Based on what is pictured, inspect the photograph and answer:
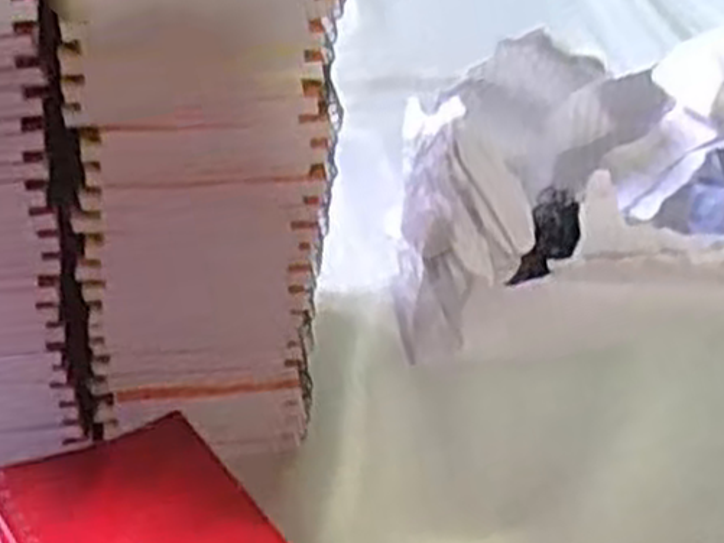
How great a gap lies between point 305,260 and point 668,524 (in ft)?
0.65

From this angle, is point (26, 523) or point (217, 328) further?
point (217, 328)

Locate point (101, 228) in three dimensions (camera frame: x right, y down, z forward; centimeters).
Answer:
(-9.6, -1.6, 41.9)

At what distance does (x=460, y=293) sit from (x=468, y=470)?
80 mm

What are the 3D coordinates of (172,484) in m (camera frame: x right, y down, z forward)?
(-0.070, 0.078, 0.410)

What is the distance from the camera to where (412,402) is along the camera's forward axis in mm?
547

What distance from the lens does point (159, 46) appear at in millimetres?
373

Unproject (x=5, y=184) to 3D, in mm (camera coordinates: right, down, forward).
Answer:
(-127, -31, 402)

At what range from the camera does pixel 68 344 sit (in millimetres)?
452

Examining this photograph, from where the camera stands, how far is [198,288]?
0.45 meters

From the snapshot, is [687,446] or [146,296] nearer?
[146,296]

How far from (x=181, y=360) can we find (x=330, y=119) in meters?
0.13

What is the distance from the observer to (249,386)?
0.49 m

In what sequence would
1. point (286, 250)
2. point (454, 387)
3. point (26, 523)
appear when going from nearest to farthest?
point (26, 523)
point (286, 250)
point (454, 387)

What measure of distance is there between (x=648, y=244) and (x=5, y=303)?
0.845 ft

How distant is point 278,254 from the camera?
1.439 feet

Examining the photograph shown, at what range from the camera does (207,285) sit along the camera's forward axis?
44.7 cm

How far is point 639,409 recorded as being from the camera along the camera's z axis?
0.54 metres

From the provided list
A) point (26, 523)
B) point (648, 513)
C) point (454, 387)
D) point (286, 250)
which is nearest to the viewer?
point (26, 523)

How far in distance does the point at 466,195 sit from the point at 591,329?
3.18 inches

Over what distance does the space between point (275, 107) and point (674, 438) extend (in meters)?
0.26

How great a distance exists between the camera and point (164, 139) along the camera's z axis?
1.309 feet

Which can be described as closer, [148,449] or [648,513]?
[148,449]
